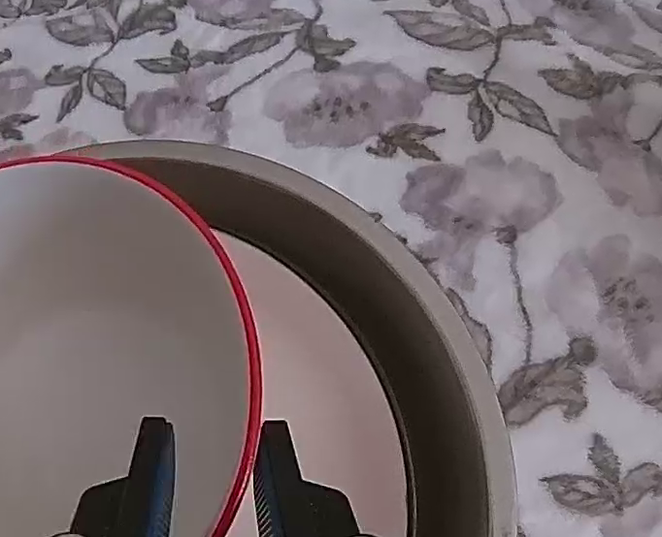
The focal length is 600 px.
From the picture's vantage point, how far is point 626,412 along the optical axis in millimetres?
201

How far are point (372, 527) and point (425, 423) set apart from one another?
0.03m

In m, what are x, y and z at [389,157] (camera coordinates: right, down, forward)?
(0.027, -0.049, 0.262)

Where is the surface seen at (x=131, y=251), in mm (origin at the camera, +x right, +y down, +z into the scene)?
(-49, -4, 143)

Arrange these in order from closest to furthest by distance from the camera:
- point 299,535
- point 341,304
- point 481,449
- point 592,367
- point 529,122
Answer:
1. point 299,535
2. point 481,449
3. point 341,304
4. point 592,367
5. point 529,122

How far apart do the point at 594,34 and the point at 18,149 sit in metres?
0.33

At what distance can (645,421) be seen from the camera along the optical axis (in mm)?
199

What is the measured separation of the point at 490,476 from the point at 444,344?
0.04 m

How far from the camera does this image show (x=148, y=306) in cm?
14.9

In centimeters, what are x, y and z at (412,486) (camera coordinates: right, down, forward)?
(2.1, 5.2, 13.9)

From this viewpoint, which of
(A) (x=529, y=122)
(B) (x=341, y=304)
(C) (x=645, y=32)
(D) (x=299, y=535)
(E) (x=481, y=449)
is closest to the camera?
(D) (x=299, y=535)

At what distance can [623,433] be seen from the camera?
198 mm

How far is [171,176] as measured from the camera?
18.6cm

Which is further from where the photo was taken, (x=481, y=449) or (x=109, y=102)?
(x=109, y=102)

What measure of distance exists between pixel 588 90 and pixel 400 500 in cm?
23.5

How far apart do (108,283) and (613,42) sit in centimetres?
30.1

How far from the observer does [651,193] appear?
24.9cm

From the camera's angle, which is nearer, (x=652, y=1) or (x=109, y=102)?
(x=109, y=102)

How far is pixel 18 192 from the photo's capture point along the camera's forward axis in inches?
5.32

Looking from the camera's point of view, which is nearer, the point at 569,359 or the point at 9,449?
the point at 9,449

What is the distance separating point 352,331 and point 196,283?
4.7 cm

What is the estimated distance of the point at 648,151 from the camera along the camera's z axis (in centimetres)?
26.0

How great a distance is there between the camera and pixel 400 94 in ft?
0.92
